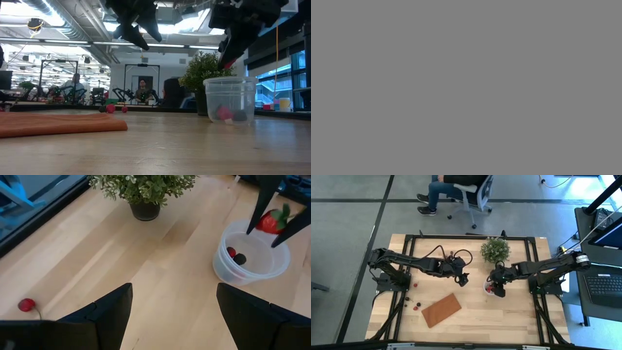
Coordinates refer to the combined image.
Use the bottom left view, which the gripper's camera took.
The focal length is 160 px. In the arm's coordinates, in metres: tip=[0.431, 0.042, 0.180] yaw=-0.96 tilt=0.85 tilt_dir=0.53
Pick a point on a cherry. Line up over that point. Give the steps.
Cherry: at (26, 304)
Going straight down, the gripper lands at: (153, 326)
Offset right in the image ≈ -0.209 m
Offset up in the image ≈ 0.027 m
Image right, in the arm's axes = (cos(yaw), sin(yaw)) = (cos(-0.96), sin(-0.96)) = (0.574, -0.819)
Image up, in the arm's axes = (-sin(yaw), cos(yaw)) = (0.819, 0.574)
Move = offset right * image right + offset up * image up = -0.209 * (0.574, -0.819) + 0.027 * (0.819, 0.574) = (-0.098, 0.187) m
New position = tip + move = (0.431, 0.042) + (-0.098, 0.187) = (0.333, 0.229) m
Distance to move = sqrt((-0.098)^2 + 0.187^2) = 0.211 m
Lined up before the move (within 0.02 m)? 0.211 >= 0.02, so no
